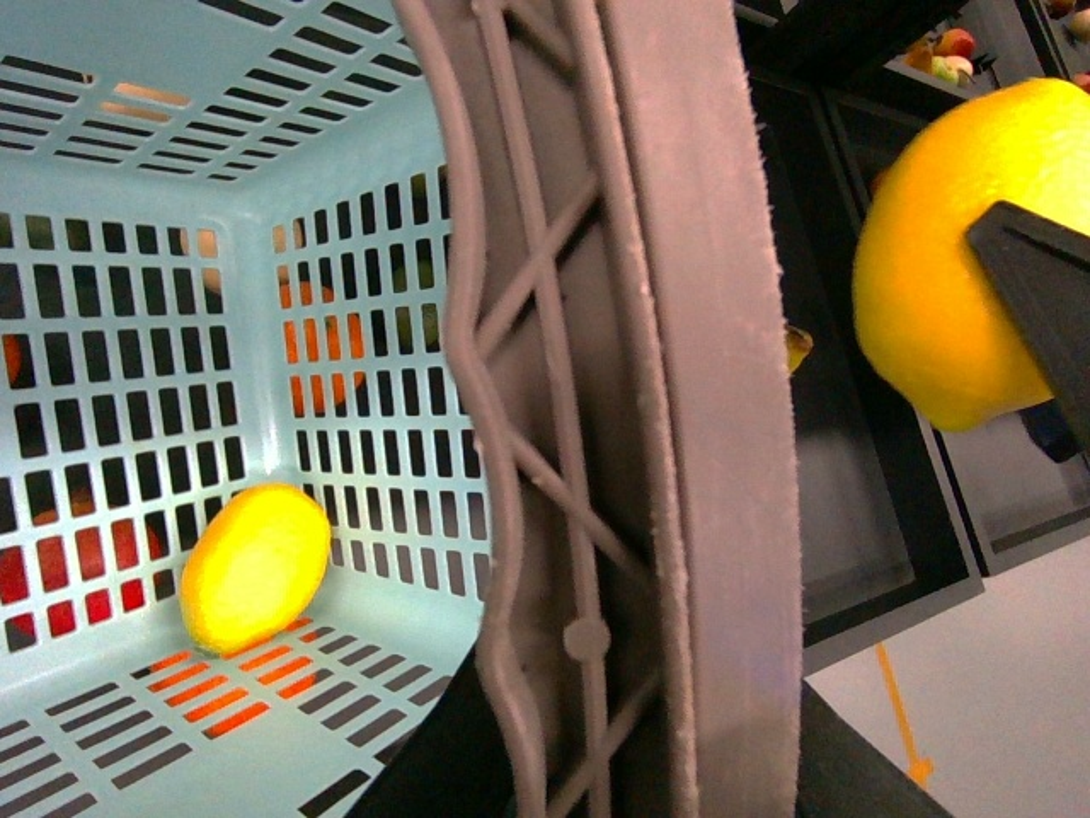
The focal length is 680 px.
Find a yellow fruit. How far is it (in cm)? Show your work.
Position in the image: (258, 568)
Opposite edges: (204, 531), (303, 612)
Span in pixels = sqrt((303 - 204)^2 + (612 - 531)^2) = 128 px
Actual span ≈ 5.6 cm
Depth = focal length * actual span / span in pixels = 680 * 5.6 / 128 = 29.7 cm
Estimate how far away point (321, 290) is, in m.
0.307
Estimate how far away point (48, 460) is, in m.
0.275
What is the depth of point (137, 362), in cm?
29.5
